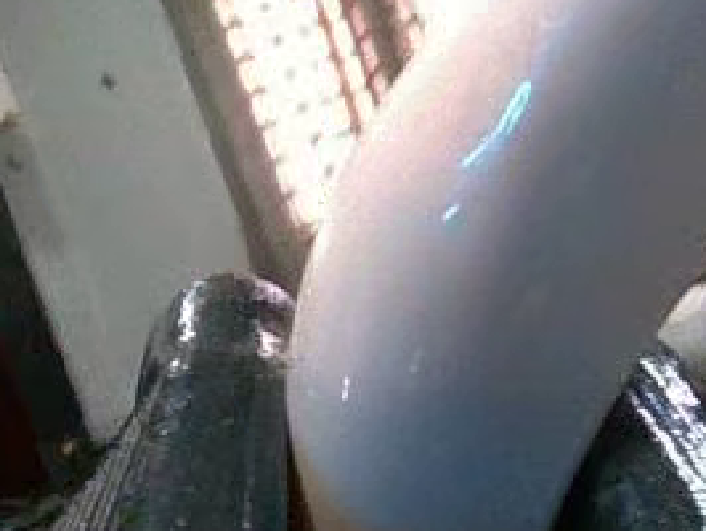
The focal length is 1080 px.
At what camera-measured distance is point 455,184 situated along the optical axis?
2.52 inches

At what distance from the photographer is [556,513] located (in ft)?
0.219

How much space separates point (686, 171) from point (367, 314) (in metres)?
0.020

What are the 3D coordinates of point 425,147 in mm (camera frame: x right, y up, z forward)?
(4, 7, 66)

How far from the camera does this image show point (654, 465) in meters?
0.063

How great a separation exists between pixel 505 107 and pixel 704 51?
1.1 cm

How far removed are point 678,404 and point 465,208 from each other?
0.71 inches

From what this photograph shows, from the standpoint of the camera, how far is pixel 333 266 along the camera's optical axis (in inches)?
2.74

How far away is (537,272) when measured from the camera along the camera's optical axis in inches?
2.46

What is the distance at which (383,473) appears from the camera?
0.214 feet

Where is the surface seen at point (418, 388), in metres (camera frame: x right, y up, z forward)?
(0.004, -0.007, 0.064)

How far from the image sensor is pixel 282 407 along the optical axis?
69mm

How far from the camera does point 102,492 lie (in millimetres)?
63

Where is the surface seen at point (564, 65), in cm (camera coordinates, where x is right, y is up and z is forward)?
(1.2, 1.1, 6.2)

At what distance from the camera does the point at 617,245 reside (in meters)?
0.063
